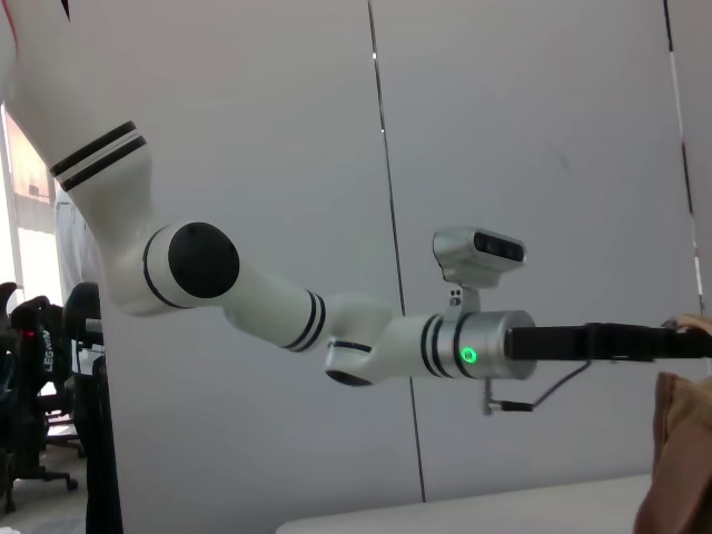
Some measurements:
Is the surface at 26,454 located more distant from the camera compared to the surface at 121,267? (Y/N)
Y

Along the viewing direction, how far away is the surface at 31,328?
3.55 metres

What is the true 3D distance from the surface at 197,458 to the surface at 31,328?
3.07 metres

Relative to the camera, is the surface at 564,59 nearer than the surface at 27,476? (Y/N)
Y

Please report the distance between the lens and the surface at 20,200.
5.14 metres

